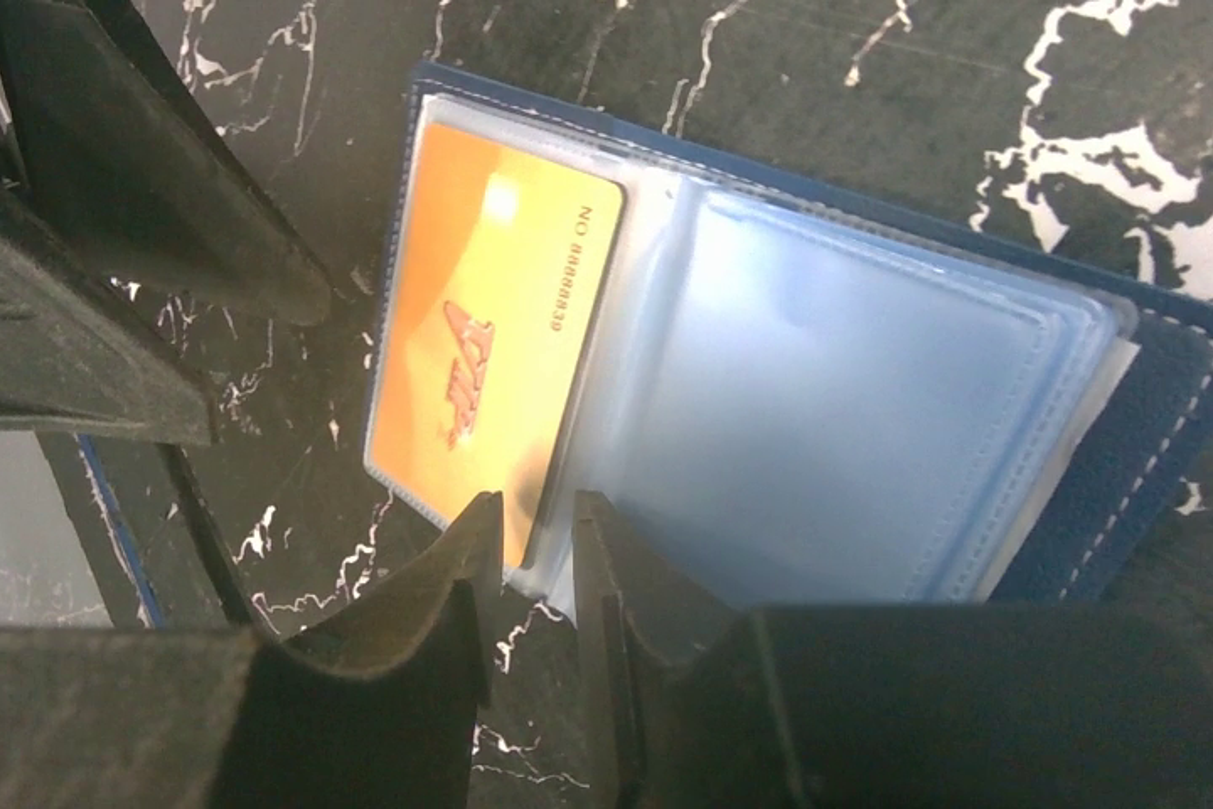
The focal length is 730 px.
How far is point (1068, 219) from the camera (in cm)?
9.8
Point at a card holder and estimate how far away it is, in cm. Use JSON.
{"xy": [1143, 353], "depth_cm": 9.3}
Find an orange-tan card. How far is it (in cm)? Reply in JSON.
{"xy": [512, 218], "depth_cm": 14.8}
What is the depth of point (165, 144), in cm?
15.8
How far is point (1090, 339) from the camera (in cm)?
9.2
